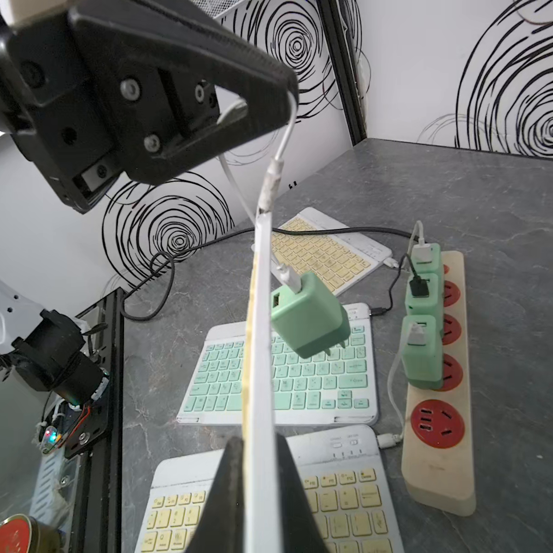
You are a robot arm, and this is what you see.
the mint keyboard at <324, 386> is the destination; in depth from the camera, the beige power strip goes farther
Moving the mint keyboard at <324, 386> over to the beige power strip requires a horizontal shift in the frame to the right.
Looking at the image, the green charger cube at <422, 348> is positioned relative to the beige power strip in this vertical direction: up.
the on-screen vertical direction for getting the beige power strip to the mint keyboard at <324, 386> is up
